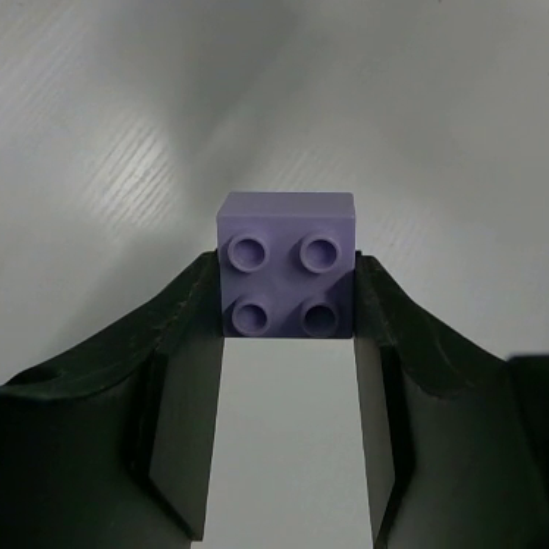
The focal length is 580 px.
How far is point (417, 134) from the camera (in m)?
0.345
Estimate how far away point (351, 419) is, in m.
0.318
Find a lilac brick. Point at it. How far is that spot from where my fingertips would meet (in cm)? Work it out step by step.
Where the fingertips would meet: at (289, 269), depth ≈ 14.9 cm
Lilac brick: at (285, 241), depth ≈ 12.9 cm
Forward = object depth - fingertip depth = 12.9 - 14.9 = -2.0 cm
Right of the fingertips ≈ 0.0 cm
Down from the fingertips ≈ -0.9 cm
Distance = √(forward² + right² + down²) = √((-2.0)² + 0.0² + (-0.9)²) = 2.2 cm
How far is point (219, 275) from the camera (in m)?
0.135
